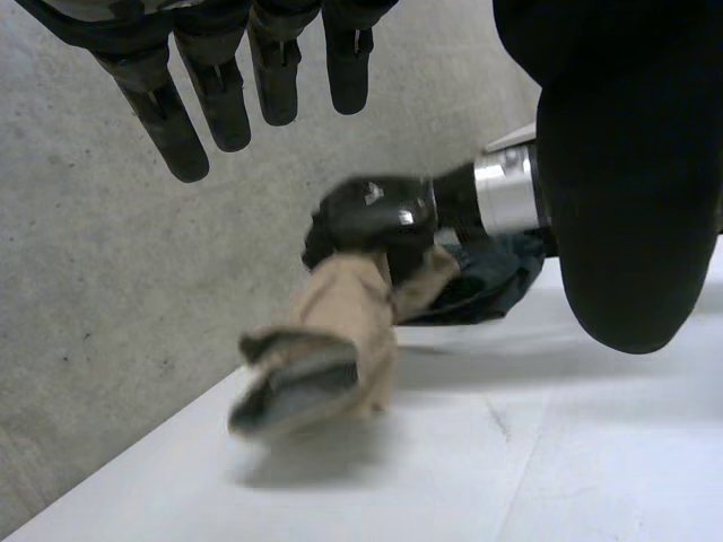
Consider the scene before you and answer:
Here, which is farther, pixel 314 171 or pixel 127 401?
pixel 314 171

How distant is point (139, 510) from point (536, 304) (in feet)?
1.72

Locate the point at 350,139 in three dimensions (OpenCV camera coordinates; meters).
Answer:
(-0.029, -0.334, 1.092)

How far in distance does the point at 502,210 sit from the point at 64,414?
0.59 metres

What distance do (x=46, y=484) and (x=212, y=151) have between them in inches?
21.74

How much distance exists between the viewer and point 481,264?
614mm

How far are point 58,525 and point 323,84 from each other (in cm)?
94.4

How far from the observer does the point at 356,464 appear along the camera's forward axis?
403mm

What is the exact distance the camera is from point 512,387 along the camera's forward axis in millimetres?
430

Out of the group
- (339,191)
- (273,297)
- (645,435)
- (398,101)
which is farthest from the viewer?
(398,101)

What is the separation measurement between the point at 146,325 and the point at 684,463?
0.66 metres

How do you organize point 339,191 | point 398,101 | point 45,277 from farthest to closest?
point 398,101
point 45,277
point 339,191

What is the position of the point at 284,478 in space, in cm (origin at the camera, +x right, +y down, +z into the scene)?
(-7.5, 19.5, 42.3)

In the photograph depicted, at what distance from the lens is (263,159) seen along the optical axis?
876mm

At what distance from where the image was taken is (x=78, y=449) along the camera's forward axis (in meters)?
0.58

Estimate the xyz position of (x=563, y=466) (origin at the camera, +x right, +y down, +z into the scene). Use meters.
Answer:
(0.146, 0.140, 0.320)

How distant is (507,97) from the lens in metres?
2.02

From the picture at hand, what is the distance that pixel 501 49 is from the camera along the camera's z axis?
6.648 feet

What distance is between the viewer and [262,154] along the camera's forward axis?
875mm

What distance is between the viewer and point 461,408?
0.43m

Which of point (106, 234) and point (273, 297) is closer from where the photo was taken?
point (106, 234)

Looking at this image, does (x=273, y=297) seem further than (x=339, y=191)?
Yes

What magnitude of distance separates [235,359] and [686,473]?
65.4cm
